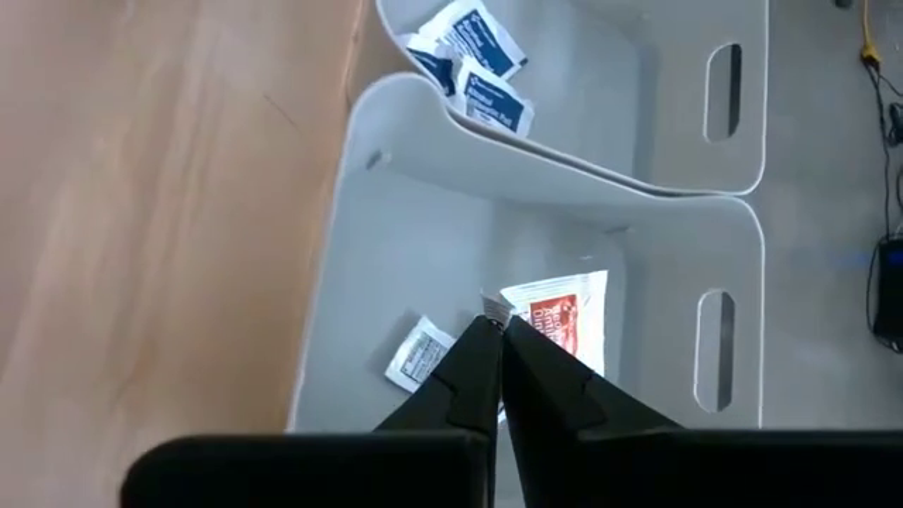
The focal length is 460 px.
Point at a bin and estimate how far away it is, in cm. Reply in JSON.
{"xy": [466, 218], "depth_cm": 23.4}
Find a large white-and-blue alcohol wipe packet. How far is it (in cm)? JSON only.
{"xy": [466, 27], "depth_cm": 24.3}
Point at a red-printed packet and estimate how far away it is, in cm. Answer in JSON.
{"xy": [559, 304], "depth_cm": 25.6}
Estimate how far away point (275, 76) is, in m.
0.207
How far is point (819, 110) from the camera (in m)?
1.747
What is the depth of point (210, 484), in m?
0.036
